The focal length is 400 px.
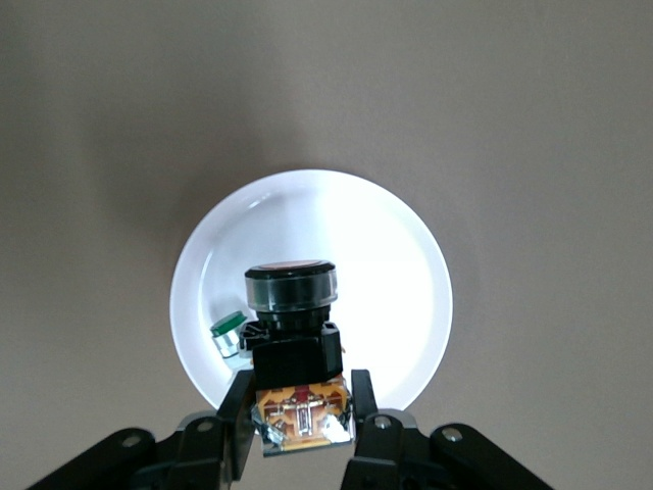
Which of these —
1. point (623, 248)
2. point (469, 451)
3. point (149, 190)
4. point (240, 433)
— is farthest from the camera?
point (623, 248)

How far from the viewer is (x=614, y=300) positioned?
0.286m

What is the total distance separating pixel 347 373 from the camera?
0.902ft

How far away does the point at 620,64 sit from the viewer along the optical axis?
265 mm

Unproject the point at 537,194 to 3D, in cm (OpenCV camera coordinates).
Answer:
(14.5, -3.6, 27.3)

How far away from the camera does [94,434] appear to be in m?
0.279

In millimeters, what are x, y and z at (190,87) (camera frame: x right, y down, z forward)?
(-89, -103, 253)

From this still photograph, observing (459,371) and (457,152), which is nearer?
(457,152)

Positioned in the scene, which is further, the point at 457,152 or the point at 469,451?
the point at 457,152

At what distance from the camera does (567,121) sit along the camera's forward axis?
268mm

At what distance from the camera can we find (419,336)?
274 millimetres

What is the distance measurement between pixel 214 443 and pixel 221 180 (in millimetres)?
187

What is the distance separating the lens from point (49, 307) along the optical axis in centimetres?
26.6

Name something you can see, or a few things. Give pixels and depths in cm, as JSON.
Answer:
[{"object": "plate", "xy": [398, 265], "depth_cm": 26.9}, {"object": "switch", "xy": [293, 333], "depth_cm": 13.7}]

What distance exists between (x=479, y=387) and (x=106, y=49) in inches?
13.48

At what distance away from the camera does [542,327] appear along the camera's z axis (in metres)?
0.286

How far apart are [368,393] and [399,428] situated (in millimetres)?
24

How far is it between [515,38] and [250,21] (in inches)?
6.85
